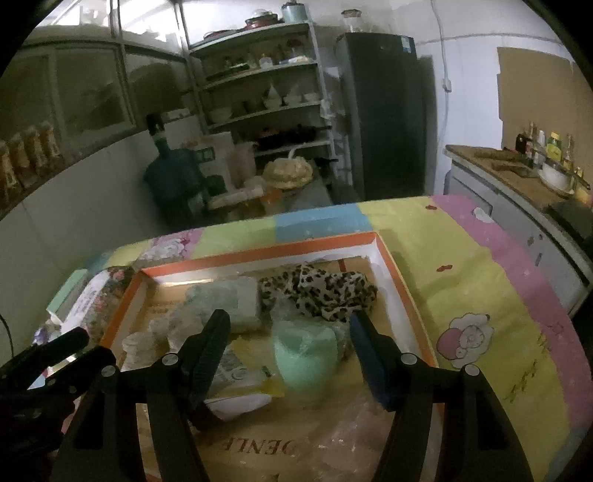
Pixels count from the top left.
1. Distance of pixel (413, 190) from camera < 5 m? Yes or no?
yes
2. Distance of the patterned cloth @ (463, 281) from camera < 0.1 m? Yes or no?
no
3. Distance of the folded pale green cloth @ (226, 302) from camera < 0.13 m? Yes or no?
no
4. Distance of the leopard-print cloth @ (318, 292) from camera < 0.1 m? Yes or no?
no
5. Distance of pixel (205, 271) from camera < 0.1 m? Yes or no?
no
6. Distance of pixel (397, 183) from camera < 0.9 m? Yes or no?
no
7. If you measured straight from the patterned cloth @ (463, 281) to pixel (237, 138) with a ruler, what would you get? Answer in m. A rough figure will do.
~2.00 m
